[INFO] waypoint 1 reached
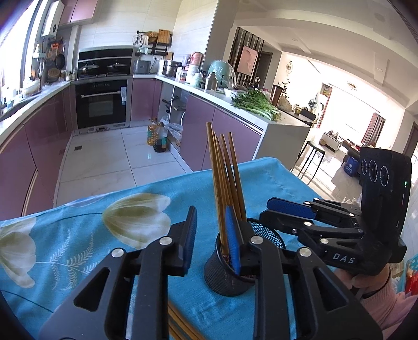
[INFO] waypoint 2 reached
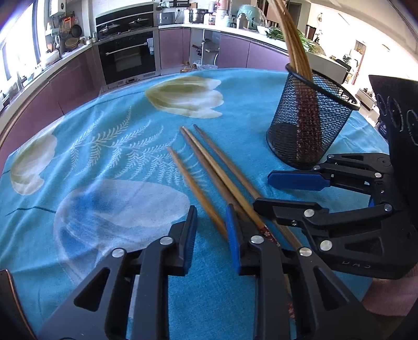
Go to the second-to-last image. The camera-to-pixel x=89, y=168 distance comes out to 4 feet.
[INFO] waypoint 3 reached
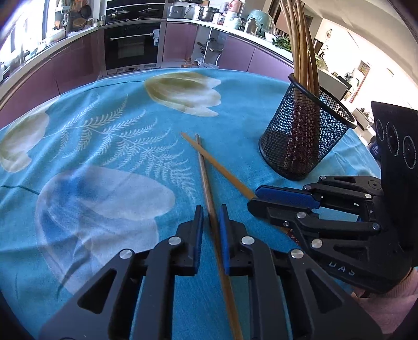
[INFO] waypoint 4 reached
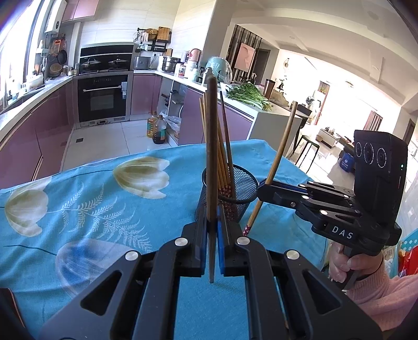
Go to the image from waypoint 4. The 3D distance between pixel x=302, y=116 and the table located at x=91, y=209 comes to 8 feet.
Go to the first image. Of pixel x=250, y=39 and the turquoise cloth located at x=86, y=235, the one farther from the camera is pixel x=250, y=39.
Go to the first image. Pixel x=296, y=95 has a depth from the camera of 14 feet.
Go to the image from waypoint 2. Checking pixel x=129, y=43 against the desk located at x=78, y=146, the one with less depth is the desk located at x=78, y=146.
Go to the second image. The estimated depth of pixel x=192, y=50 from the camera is 5 feet.
